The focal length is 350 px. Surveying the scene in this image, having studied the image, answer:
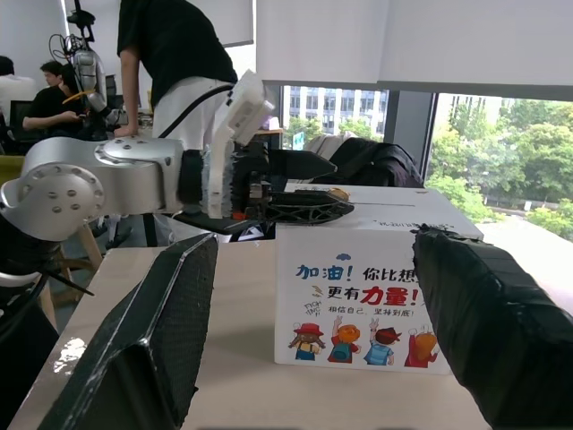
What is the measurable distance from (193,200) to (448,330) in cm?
22.4

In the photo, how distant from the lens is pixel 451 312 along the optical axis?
7.9cm

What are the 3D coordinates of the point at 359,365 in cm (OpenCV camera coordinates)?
(6.7, 13.0, 30.6)

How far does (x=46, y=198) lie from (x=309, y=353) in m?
0.234

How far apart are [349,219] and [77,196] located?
19.5cm

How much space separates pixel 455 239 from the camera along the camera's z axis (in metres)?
0.087

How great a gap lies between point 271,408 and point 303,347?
2.14 inches

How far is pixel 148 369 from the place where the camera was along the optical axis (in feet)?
0.193

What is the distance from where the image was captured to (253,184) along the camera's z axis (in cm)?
25.8

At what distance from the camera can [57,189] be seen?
23.7 centimetres

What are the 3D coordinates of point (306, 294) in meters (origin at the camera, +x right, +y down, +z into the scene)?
(0.020, 0.062, 0.279)

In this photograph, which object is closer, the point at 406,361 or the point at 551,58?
the point at 406,361

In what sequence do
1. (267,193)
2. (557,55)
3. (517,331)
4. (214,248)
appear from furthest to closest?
(557,55)
(267,193)
(214,248)
(517,331)

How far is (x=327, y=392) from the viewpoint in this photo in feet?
0.909

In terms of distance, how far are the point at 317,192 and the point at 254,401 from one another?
0.169 meters

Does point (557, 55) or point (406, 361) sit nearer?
point (406, 361)

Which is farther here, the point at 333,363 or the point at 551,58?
the point at 551,58

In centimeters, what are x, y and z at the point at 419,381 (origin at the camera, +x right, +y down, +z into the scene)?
(11.3, 13.6, 28.7)

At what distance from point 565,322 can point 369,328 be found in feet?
0.795

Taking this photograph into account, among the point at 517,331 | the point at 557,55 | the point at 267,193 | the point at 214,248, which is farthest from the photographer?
the point at 557,55

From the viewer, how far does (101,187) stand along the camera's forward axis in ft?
0.814

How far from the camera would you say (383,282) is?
0.270m

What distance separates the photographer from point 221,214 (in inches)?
10.49
